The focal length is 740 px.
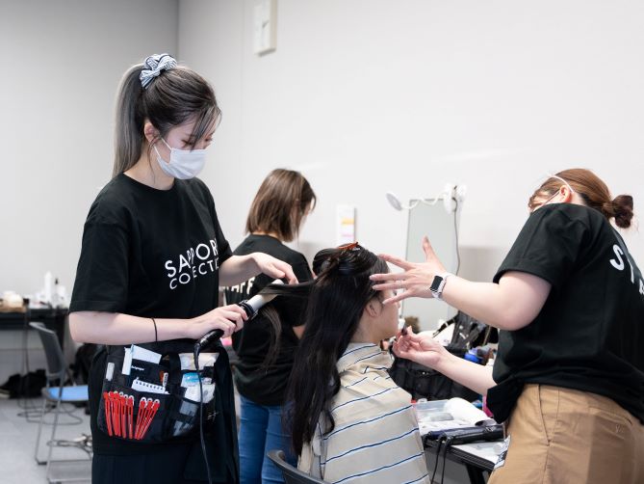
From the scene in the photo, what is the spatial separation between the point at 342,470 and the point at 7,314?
4233 mm

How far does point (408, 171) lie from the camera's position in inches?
136

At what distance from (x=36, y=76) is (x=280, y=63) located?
2311 millimetres

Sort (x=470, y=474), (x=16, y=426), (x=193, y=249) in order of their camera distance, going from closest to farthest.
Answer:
(x=193, y=249) → (x=470, y=474) → (x=16, y=426)

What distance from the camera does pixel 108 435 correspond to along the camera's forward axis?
62.1 inches

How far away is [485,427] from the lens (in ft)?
7.11

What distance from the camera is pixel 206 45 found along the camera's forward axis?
5.65 m

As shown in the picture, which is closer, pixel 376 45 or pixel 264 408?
pixel 264 408

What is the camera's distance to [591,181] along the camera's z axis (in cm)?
174

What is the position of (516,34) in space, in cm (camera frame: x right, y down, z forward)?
(75, -80, 287)

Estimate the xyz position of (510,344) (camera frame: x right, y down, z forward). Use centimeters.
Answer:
(39, 21, 152)

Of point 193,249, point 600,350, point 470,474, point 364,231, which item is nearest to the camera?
point 600,350

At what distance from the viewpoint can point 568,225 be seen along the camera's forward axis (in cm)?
145

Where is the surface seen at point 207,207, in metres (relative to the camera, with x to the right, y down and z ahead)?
(-0.28, -0.08, 1.83)

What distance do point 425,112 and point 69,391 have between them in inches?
98.7

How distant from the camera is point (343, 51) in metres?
3.95

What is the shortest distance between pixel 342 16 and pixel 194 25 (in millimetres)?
2293

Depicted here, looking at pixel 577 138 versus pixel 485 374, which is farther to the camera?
pixel 577 138

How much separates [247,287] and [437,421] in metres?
0.85

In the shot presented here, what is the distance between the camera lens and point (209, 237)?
1.75 meters

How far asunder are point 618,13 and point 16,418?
4437 mm

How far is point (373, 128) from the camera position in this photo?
370 centimetres
